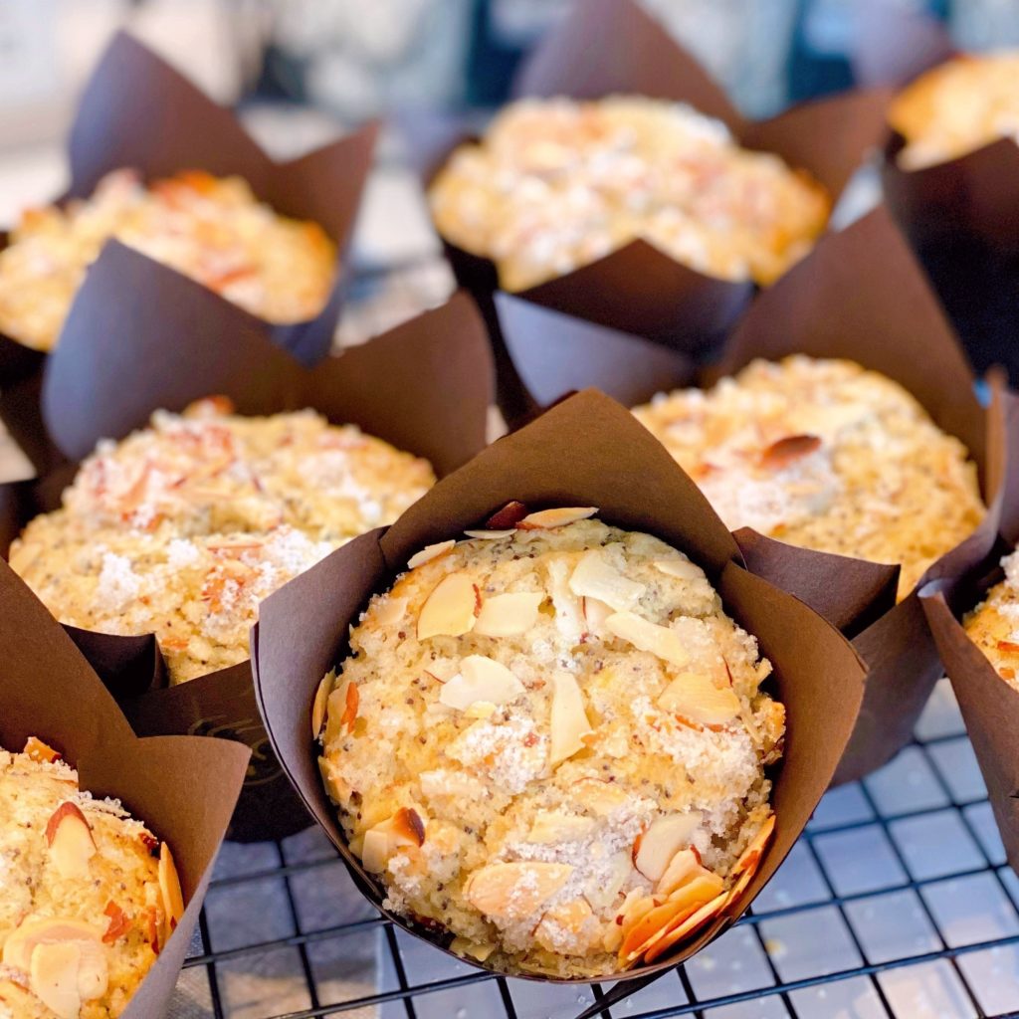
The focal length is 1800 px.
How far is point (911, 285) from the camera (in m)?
0.344
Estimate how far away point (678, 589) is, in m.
0.283
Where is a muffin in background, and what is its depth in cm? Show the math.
Pixel: (209, 523)
Edges: (32, 588), (423, 460)
Size in pixels = sqrt((423 - 32)^2 + (588 - 460)^2) = 411 px
Actual size: about 7.1 cm
Distance = focal length * actual size / size in pixels = 1800 * 7.1 / 411 = 31.1 cm
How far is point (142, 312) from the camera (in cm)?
33.8
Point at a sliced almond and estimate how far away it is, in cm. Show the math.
Pixel: (514, 888)
Edges: (467, 899), (571, 873)
Size in pixels = sqrt((571 - 467)^2 + (899 - 873)^2) = 107 px
Actual size: about 1.6 cm
Distance = focal length * actual size / size in pixels = 1800 * 1.6 / 107 = 26.9 cm
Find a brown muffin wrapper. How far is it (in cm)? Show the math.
Pixel: (624, 498)
Edges: (283, 589), (853, 650)
Size in pixels = sqrt((853 - 283)^2 + (650 - 589)^2) = 573 px
Actual size: about 8.9 cm
Distance = focal length * actual size / size in pixels = 1800 * 8.9 / 573 = 28.0 cm
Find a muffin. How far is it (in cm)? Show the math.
Pixel: (552, 745)
Edges: (414, 557), (691, 932)
Size in pixels = sqrt((691 - 414)^2 + (932 - 557)^2) = 466 px
Actual size: about 7.0 cm
Distance = focal length * actual size / size in pixels = 1800 * 7.0 / 466 = 27.0 cm
